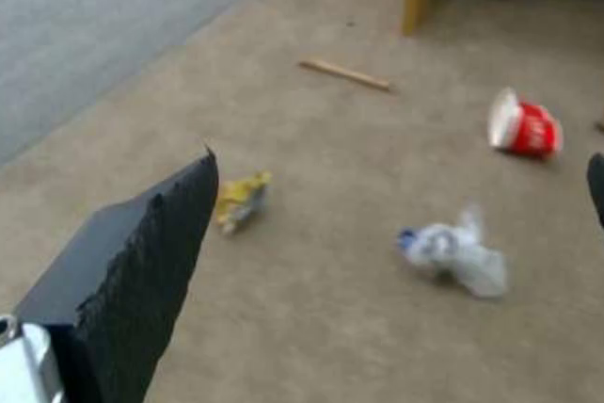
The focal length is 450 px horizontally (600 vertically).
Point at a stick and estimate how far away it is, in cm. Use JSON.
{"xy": [381, 85], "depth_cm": 107.7}
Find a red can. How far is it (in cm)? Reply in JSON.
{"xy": [522, 127], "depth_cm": 87.1}
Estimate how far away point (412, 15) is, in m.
1.33
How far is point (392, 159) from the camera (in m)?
0.88
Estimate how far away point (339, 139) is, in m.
0.92
